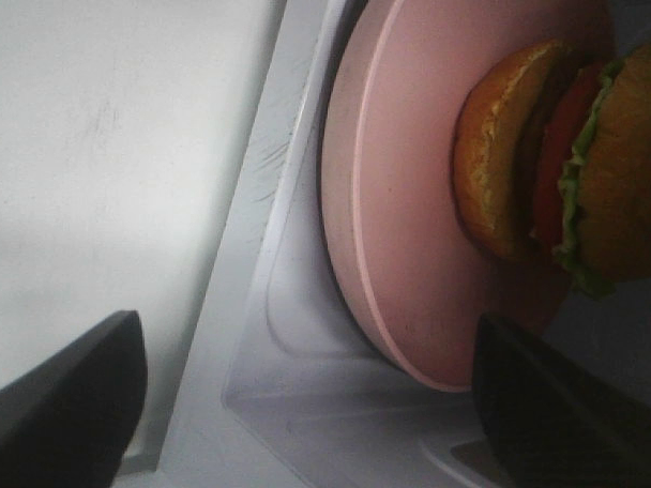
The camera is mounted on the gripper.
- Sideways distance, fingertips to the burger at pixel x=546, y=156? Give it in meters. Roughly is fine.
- right: 0.11 m
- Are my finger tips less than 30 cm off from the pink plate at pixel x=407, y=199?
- yes
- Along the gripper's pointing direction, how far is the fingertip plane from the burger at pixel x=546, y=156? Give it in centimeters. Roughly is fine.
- ~13 cm
